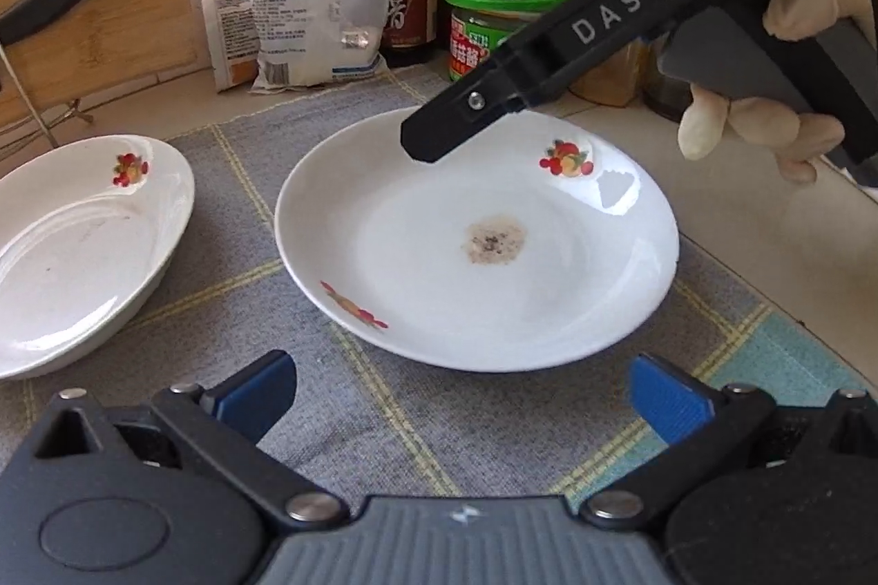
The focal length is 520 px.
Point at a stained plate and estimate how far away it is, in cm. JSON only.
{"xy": [478, 246], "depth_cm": 25.2}
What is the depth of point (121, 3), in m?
0.265
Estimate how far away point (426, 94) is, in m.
0.382
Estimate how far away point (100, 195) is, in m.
0.254
